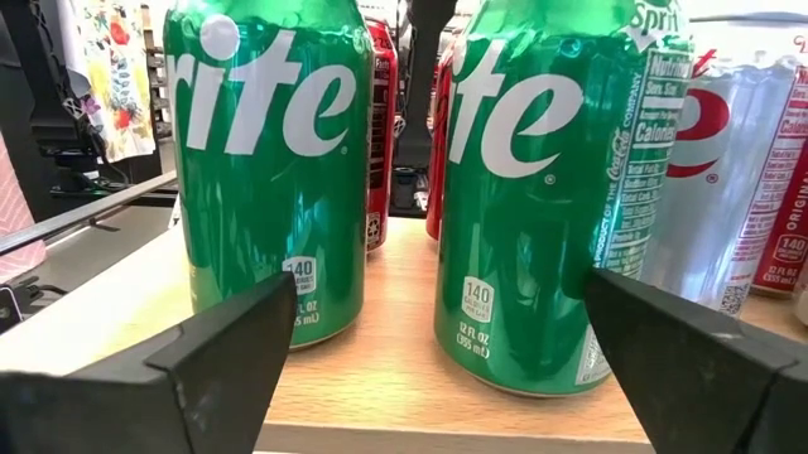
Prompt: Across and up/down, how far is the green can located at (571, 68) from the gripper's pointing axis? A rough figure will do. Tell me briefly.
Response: Shift 3 cm right and 6 cm up.

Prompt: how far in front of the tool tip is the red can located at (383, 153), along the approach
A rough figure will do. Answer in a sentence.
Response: The gripper's remaining advance to be level with the red can located at (383, 153) is 10 cm.

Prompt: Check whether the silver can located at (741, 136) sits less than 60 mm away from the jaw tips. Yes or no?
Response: No.

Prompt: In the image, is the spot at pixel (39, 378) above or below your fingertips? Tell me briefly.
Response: The spot at pixel (39, 378) appears below the fingertips in the image.

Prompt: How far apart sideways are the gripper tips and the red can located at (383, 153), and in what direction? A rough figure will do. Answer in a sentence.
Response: The lateral move that lines the hand up with the red can located at (383, 153) is 2 cm left.

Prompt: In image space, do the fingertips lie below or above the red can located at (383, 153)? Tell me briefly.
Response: The fingertips appear below the red can located at (383, 153) in the photo.

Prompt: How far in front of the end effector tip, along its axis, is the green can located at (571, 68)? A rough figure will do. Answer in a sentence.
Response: The green can located at (571, 68) lies ahead of the gripper tips, along the gripper axis, by 1 cm.

